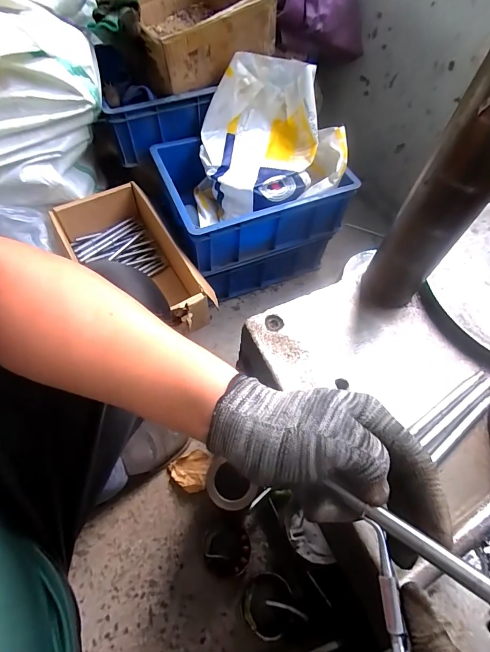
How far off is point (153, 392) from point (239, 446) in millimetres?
73

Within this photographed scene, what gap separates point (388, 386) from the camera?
0.41 metres

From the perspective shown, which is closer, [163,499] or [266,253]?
[163,499]

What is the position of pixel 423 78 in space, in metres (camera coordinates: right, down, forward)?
(0.444, -0.618, 0.878)

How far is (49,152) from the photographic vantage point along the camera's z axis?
722 millimetres

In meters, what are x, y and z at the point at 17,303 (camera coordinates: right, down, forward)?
(-0.172, -0.018, 0.282)

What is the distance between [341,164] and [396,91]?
413 mm

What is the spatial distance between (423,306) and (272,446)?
0.32 metres

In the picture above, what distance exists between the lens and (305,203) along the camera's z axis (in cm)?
76.7

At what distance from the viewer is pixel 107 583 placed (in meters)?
0.68

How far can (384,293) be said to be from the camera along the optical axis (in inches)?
16.92

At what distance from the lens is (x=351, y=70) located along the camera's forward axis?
1.04 metres

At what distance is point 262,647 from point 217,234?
2.340ft

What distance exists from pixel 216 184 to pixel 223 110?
0.16 metres

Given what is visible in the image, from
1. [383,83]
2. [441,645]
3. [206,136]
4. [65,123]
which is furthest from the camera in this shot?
[383,83]

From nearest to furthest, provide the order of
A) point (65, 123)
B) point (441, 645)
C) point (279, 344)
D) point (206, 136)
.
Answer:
point (441, 645), point (279, 344), point (65, 123), point (206, 136)

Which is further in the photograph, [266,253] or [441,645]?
[266,253]

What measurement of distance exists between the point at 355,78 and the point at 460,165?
990 mm

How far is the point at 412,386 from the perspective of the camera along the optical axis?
41.0 centimetres

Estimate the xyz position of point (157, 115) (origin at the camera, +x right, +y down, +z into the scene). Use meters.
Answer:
(-0.187, -0.454, 0.764)

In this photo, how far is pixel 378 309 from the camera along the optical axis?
44.8cm

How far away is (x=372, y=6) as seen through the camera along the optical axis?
899 millimetres

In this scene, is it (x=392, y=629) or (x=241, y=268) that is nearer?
(x=392, y=629)
